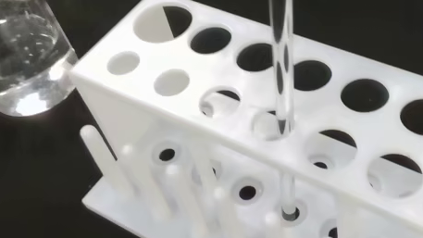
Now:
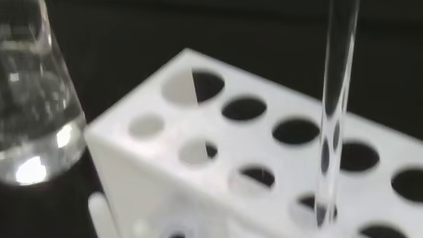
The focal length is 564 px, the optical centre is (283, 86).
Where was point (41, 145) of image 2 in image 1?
[37, 82]
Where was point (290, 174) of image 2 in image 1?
[253, 95]
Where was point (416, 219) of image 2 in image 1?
[361, 125]
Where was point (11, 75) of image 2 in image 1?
[0, 22]
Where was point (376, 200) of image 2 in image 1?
[327, 112]
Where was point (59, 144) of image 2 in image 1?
[53, 79]
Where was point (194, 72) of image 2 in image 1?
[165, 7]
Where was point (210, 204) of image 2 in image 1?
[186, 126]
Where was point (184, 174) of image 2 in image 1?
[161, 102]
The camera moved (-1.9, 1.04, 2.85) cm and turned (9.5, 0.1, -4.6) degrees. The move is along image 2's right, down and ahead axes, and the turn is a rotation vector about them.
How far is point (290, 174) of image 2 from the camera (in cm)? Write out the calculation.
Same point in image 1: (253, 95)
Lens distortion: small
Without the rotation = (253, 95) rotated by (-9.5, -0.1, 4.6) degrees = (247, 187)
Parallax in x = 247 - 290 = -43 px
Pixels from centre = 247 - 283 = -36 px
Depth = (focal length * move right - pixels from centre * move ahead) / parallax = (564 * (-1.9) - (-36) * 2.85) / (-43) = (-1071.6 - (-102.6)) / (-43) = -969 / (-43) = 22.5 cm
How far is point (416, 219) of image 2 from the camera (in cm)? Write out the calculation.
Same point in image 1: (361, 125)
Lens distortion: small
Without the rotation = (361, 125) rotated by (-9.5, -0.1, 4.6) degrees = (355, 227)
Parallax in x = 355 - 416 = -61 px
Pixels from centre = 355 - 283 = 72 px
Depth = (focal length * move right - pixels from centre * move ahead) / parallax = (564 * (-1.9) - 72 * 2.85) / (-61) = (-1071.6 - 205.2) / (-61) = -1276.8 / (-61) = 20.9 cm
